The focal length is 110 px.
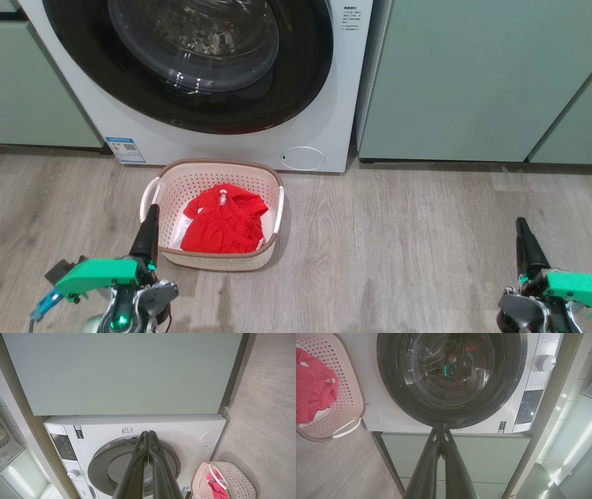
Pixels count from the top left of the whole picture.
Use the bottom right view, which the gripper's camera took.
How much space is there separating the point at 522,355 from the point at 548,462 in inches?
63.41

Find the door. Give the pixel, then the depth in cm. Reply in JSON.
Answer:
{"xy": [504, 390], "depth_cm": 40.8}

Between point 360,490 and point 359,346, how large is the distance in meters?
0.705

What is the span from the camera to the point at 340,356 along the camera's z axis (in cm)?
36.9

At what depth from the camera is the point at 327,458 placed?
437 mm

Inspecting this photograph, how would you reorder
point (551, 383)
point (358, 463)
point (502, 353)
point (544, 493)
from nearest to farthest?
point (502, 353) → point (551, 383) → point (358, 463) → point (544, 493)

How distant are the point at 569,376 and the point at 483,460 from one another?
1.772 ft

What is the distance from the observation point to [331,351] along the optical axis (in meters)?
0.356

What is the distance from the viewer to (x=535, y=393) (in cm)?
45.1

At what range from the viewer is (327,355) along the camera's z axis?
0.365 metres

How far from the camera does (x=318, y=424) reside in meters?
0.366

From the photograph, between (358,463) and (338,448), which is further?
(358,463)

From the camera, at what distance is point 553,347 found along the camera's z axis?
366 millimetres

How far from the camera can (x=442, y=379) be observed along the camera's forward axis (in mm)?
485

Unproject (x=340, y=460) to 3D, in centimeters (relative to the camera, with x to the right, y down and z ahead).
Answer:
(-47.0, 18.1, 49.4)

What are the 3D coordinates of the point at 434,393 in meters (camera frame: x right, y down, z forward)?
(-0.044, -0.124, 0.507)

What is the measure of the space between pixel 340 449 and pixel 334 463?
64mm

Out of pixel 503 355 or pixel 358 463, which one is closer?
pixel 503 355

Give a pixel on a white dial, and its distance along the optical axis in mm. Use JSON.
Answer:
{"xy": [545, 363], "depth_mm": 376}
